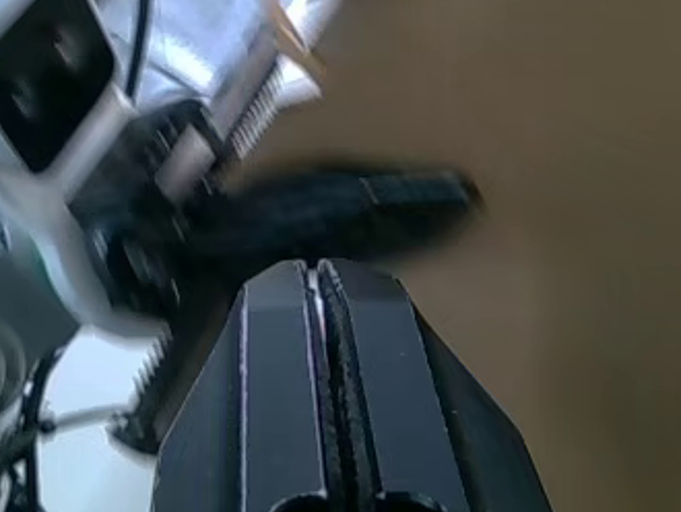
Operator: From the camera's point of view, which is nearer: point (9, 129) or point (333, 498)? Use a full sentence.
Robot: Of the two, point (9, 129) and point (333, 498), the one nearest the camera is point (333, 498).
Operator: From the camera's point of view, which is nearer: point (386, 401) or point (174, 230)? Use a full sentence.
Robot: Of the two, point (386, 401) and point (174, 230), the one nearest the camera is point (386, 401).
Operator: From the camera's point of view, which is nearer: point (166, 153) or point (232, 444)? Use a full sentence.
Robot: Of the two, point (166, 153) and point (232, 444), the one nearest the camera is point (232, 444).
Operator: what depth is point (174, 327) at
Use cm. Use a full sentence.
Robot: The scene depth at point (174, 327) is 19.8 cm.
